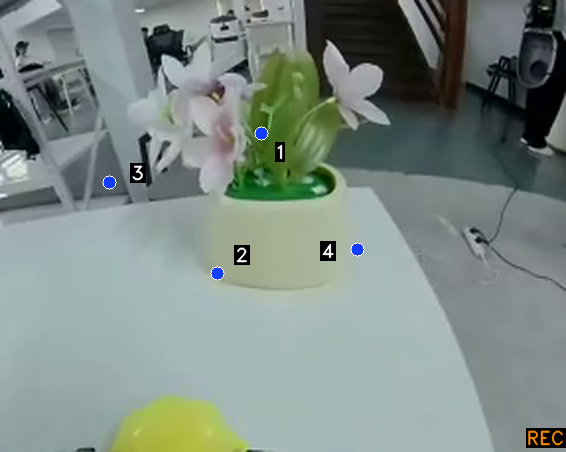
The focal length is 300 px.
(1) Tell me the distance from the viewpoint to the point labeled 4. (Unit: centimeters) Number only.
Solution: 30.0
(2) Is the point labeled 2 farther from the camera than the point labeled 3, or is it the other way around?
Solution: point labeled 3
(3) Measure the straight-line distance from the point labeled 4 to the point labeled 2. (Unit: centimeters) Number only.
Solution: 13.5
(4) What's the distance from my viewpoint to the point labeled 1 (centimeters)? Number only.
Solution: 24.5
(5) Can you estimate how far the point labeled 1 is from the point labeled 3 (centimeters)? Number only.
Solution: 191.6
